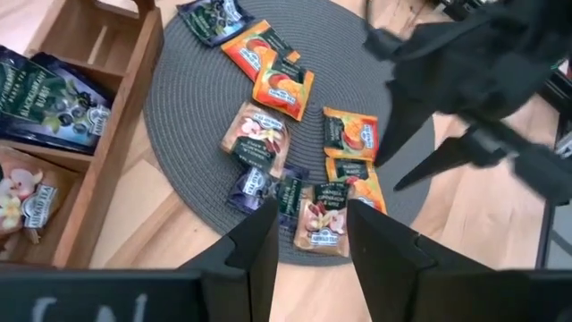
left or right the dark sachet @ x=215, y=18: left
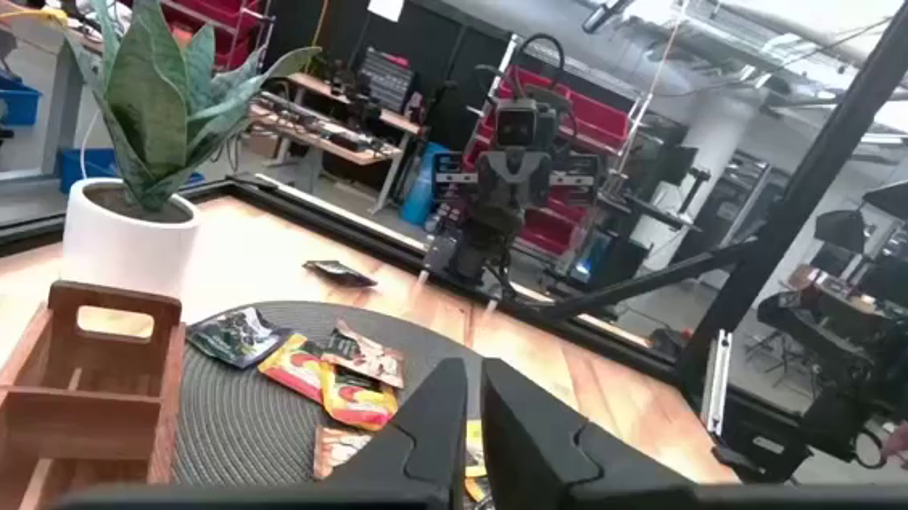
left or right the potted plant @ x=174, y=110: left
